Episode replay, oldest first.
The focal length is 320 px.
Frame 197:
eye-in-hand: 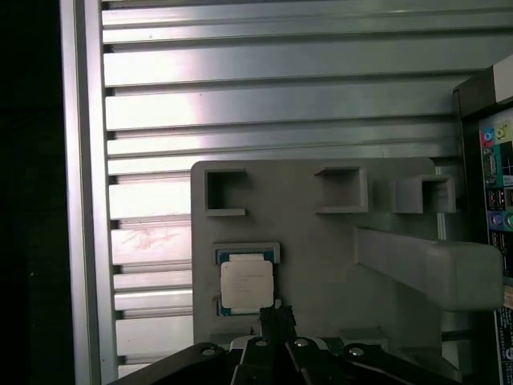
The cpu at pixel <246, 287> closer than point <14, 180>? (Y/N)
Y
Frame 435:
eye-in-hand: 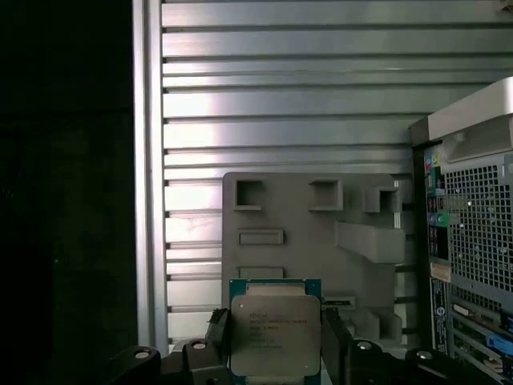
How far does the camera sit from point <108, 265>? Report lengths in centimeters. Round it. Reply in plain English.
Relative to the camera, point <108, 265> sits at a depth of 122 centimetres.
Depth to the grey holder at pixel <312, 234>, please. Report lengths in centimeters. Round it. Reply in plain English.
From where the picture was taken, the grey holder at pixel <312, 234> is about 40 centimetres away.
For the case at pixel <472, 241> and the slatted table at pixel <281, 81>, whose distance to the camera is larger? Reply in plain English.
Looking at the case at pixel <472, 241> and the slatted table at pixel <281, 81>, the one further back is the slatted table.
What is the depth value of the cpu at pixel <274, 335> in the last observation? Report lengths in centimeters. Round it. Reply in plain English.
Measured from the camera, the cpu at pixel <274, 335> in the last observation is 15 centimetres away.
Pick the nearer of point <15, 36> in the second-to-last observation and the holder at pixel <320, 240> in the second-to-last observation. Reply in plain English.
Depth-wise, of point <15, 36> in the second-to-last observation and the holder at pixel <320, 240> in the second-to-last observation, the nearer is the holder at pixel <320, 240> in the second-to-last observation.
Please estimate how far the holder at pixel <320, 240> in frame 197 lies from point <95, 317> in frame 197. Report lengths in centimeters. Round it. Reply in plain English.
Straight-line distance, the holder at pixel <320, 240> in frame 197 to point <95, 317> in frame 197: 21 centimetres.
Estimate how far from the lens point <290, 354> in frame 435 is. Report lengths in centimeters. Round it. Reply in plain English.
From the lens, point <290, 354> in frame 435 is about 15 centimetres away.
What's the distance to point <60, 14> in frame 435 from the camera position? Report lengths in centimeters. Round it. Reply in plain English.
The distance between the lens and point <60, 14> in frame 435 is 125 centimetres.
